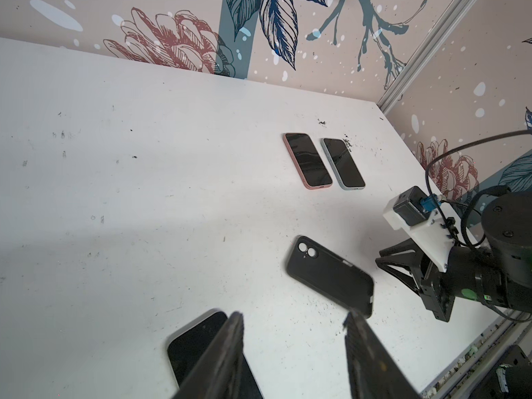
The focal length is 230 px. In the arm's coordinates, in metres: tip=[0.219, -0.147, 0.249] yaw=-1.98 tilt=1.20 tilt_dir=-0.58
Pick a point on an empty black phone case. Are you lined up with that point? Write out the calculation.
Empty black phone case: at (330, 273)
Spot straight below the gripper: (209, 371)
Offset right in the picture: about 0.170 m
Offset up in the picture: about 0.128 m
Picture right, in the arm's axes = (cos(yaw), sin(yaw)) = (cos(-1.98), sin(-1.98)) = (-0.398, -0.917)
Picture up, in the arm's axes = (-sin(yaw), cos(yaw)) = (0.917, -0.398)
Move = offset right * picture right + offset up * picture up = 0.170 * (-0.398, -0.917) + 0.128 * (0.917, -0.398) = (0.050, -0.207) m
New position = tip + move = (0.219, -0.147) + (0.050, -0.207) = (0.269, -0.354) m
Length of the move = sqrt(0.050^2 + (-0.207)^2) = 0.213 m
Lined up (within 0.02 m)? 0.213 >= 0.02, so no
